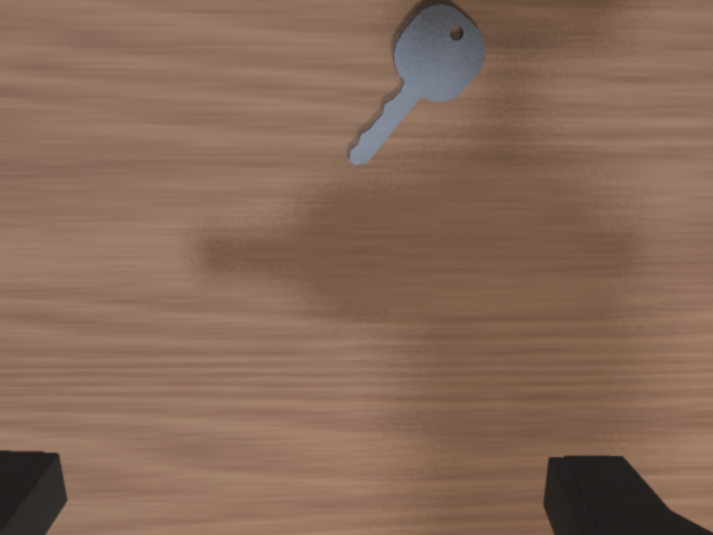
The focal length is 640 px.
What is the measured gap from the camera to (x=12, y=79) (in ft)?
0.622

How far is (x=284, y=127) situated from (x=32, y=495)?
0.431 ft

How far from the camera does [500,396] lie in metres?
0.236

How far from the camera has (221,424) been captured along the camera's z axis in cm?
23.4

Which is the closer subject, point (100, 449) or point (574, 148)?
point (574, 148)

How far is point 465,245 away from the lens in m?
0.215

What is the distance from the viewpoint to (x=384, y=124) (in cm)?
19.7

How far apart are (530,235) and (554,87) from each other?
0.157ft

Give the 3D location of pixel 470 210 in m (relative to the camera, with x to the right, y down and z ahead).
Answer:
(0.037, -0.019, 0.210)

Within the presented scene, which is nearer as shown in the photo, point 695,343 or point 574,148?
point 574,148

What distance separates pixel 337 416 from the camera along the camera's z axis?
0.235 m

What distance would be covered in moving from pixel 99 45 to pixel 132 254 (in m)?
0.065

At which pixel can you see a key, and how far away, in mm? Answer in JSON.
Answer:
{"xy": [426, 70], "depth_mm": 191}

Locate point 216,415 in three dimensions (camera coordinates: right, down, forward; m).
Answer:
(-0.051, 0.054, 0.233)

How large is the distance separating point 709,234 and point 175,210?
178 mm

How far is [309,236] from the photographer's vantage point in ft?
0.692

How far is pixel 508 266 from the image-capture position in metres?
0.218

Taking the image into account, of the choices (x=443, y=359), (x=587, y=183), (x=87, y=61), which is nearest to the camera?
(x=87, y=61)
